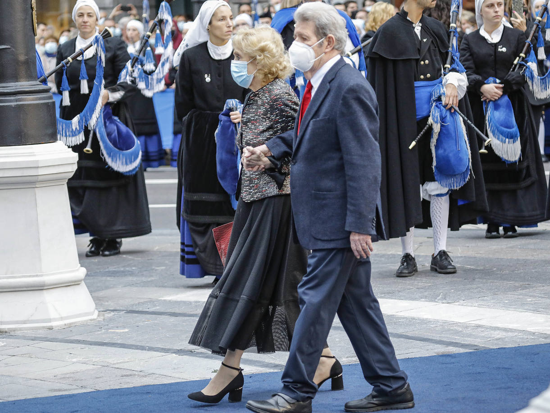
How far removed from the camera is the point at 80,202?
18.9 m

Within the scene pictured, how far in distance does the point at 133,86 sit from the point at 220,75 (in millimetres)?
3306

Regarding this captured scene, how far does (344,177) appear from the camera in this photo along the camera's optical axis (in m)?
8.74

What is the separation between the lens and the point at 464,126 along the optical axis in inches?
634

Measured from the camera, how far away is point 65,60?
17.6 meters

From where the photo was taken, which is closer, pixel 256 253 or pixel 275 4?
pixel 256 253

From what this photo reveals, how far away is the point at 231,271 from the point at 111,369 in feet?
4.98

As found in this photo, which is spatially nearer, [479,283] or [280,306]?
[280,306]

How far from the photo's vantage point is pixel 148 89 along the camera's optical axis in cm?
1793

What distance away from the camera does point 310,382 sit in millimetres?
8750

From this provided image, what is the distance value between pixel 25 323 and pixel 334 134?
4.85 meters

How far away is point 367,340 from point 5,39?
488 cm

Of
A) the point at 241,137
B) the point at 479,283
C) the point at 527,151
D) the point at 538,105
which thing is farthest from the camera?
the point at 538,105

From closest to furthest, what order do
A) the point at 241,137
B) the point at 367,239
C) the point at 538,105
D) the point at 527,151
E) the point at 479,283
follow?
1. the point at 367,239
2. the point at 241,137
3. the point at 479,283
4. the point at 527,151
5. the point at 538,105

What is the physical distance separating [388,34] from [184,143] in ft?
5.85

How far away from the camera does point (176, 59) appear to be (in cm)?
1600

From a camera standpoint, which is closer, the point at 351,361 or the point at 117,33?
the point at 351,361

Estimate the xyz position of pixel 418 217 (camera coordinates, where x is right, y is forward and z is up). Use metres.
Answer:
(1.10, 15.56, -0.08)

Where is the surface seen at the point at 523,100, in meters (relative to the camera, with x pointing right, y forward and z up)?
(2.25, 18.32, 0.96)

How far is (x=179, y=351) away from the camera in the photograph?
1167 centimetres

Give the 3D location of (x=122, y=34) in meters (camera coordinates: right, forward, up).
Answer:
(-2.69, 35.67, 3.02)

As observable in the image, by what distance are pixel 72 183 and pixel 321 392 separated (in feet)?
30.8

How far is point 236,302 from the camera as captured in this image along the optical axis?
9.66 metres
